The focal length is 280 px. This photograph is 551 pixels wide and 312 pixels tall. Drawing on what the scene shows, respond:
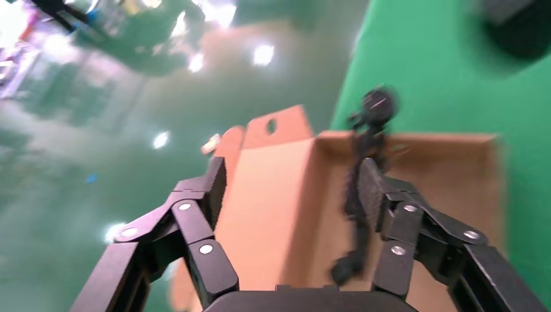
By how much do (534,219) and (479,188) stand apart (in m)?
0.049

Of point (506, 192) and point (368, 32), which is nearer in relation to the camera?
point (506, 192)

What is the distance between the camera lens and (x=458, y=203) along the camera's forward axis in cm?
28.8

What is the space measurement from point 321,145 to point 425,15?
0.781 feet

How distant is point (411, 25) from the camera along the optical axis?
0.398 metres

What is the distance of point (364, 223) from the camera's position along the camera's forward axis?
11.59 inches

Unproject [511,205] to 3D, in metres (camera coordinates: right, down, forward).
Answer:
(0.230, 0.045, 0.273)

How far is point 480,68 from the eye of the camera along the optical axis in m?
0.335

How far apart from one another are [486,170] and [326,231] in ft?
0.598

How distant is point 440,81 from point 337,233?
0.750 ft

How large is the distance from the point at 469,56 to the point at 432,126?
0.103 m

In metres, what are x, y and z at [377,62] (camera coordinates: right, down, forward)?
(0.145, -0.139, 0.401)

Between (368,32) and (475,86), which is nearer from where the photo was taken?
(475,86)

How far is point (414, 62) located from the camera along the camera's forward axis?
0.377 meters

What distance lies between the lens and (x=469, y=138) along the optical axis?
0.276 meters

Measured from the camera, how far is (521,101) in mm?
302

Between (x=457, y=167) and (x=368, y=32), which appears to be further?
(x=368, y=32)

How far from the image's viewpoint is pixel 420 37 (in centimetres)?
38.5

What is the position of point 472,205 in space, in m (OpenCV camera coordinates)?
(0.197, 0.046, 0.281)

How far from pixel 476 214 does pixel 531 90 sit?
0.153m

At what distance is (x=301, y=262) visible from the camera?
1.123 ft
